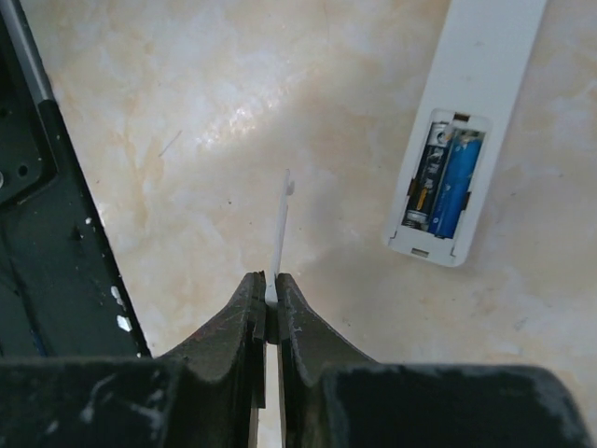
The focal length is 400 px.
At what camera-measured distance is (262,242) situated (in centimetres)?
20.6

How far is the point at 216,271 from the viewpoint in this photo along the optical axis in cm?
21.1

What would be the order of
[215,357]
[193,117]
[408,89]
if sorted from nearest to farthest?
[215,357], [408,89], [193,117]

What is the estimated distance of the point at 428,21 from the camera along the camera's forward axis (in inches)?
7.50

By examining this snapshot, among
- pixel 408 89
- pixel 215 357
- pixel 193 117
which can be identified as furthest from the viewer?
pixel 193 117

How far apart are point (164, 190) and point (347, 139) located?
10.3 cm

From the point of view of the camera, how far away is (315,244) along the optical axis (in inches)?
7.85

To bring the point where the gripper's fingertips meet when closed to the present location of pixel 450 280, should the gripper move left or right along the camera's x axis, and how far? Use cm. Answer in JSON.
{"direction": "right", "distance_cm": 7.8}

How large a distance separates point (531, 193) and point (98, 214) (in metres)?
0.224

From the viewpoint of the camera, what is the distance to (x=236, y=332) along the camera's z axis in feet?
0.290

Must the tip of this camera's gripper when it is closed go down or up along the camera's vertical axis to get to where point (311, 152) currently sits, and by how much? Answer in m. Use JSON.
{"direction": "up", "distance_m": 0.057}

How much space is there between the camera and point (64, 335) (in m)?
0.229

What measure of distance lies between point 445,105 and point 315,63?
2.76 inches

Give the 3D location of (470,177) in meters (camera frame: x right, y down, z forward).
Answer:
(0.069, -0.019, 0.166)

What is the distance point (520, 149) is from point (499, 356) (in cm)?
9.1

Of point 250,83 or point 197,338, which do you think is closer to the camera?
point 197,338

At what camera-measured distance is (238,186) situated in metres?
0.210

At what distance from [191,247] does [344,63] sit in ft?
0.404

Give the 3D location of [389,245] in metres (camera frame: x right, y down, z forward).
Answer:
(0.038, 0.009, 0.174)

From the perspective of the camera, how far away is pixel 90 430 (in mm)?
29

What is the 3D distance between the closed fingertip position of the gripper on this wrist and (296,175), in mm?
72

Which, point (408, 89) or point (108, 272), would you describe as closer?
point (408, 89)

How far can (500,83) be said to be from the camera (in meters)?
0.163

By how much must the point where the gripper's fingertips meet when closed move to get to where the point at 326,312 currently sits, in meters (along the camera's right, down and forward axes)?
(0.023, 0.021, 0.049)

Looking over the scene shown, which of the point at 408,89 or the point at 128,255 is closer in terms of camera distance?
the point at 408,89

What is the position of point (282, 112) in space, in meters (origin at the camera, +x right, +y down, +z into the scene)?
(-0.009, -0.057, 0.206)

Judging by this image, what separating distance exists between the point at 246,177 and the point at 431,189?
9.2cm
